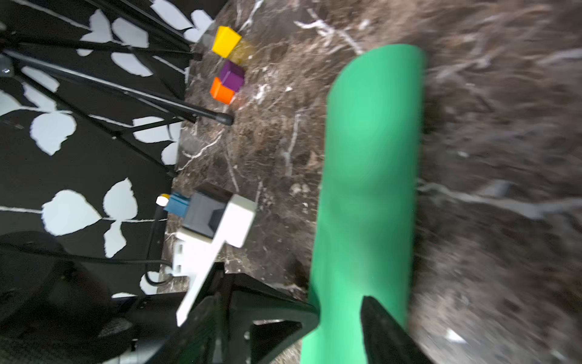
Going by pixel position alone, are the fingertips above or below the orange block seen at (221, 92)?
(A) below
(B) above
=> (A) below
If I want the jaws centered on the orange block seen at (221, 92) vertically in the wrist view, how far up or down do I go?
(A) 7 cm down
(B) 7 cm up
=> (B) 7 cm up
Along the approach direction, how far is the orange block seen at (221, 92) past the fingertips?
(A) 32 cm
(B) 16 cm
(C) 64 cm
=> (A) 32 cm
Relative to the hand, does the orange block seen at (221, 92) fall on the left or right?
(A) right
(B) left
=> (B) left
